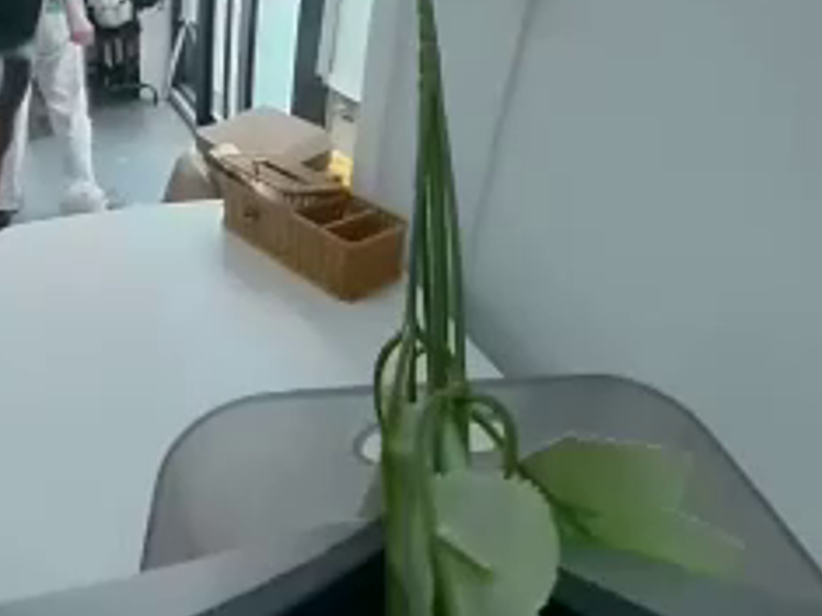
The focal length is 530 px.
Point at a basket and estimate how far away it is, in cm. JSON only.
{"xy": [302, 218], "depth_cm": 70.2}
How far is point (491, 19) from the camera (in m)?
0.728
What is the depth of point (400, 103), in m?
0.939
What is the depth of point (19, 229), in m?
0.709
